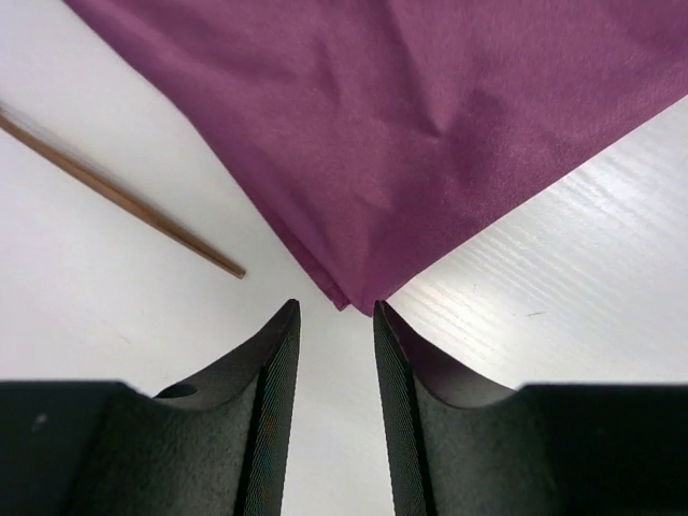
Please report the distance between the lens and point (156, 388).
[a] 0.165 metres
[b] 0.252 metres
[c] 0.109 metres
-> [b] 0.252 metres
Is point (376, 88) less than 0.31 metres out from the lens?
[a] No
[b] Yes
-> [b] Yes
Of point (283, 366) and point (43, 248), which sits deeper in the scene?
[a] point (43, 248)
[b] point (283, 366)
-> [a] point (43, 248)
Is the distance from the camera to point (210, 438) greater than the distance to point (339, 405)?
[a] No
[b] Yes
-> [a] No
